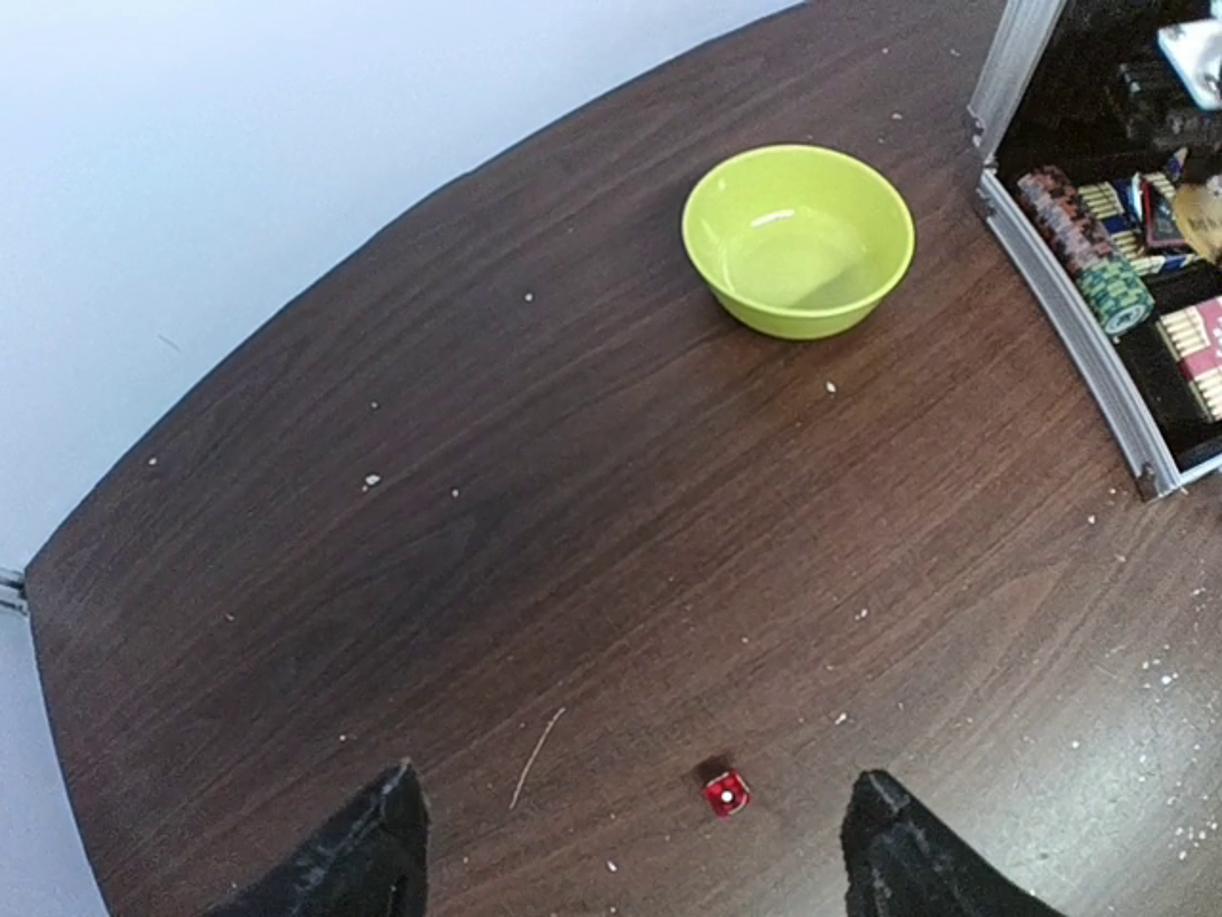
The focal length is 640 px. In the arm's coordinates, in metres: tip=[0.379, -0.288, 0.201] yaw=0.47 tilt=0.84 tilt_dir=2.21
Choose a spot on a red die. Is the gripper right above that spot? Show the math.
Red die: pixel (728, 793)
Going straight down, the gripper lands at: (710, 761)
Error right in the picture ~ 0.008 m
Error up in the picture ~ -0.015 m
Picture right, in the arm's axes = (cos(yaw), sin(yaw)) = (cos(0.47), sin(0.47)) = (0.892, 0.453)
Picture up, in the arm's axes = (-sin(yaw), cos(yaw)) = (-0.453, 0.892)
Move = error right * picture right + error up * picture up = 0.008 * (0.892, 0.453) + (-0.015) * (-0.453, 0.892) = (0.014, -0.010) m
Goal = tip + move = (0.379, -0.288) + (0.014, -0.010) = (0.393, -0.298) m
Length of the move = sqrt(0.014**2 + (-0.010)**2) = 0.017 m
Lined up (within 0.02 m)? 0.017 < 0.02, so yes
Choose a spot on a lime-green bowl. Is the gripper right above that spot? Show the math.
Lime-green bowl: pixel (799, 237)
Going straight down, the gripper lands at: (710, 761)
Error right in the picture ~ 0.063 m
Error up in the picture ~ 0.263 m
Picture right, in the arm's axes = (cos(yaw), sin(yaw)) = (cos(0.47), sin(0.47)) = (0.892, 0.453)
Picture up, in the arm's axes = (-sin(yaw), cos(yaw)) = (-0.453, 0.892)
Move = error right * picture right + error up * picture up = 0.063 * (0.892, 0.453) + 0.263 * (-0.453, 0.892) = (-0.063, 0.263) m
Goal = tip + move = (0.379, -0.288) + (-0.063, 0.263) = (0.316, -0.025) m
Length of the move = sqrt((-0.063)**2 + 0.263**2) = 0.270 m
Lined up (within 0.02 m)? 0.270 >= 0.02, so no
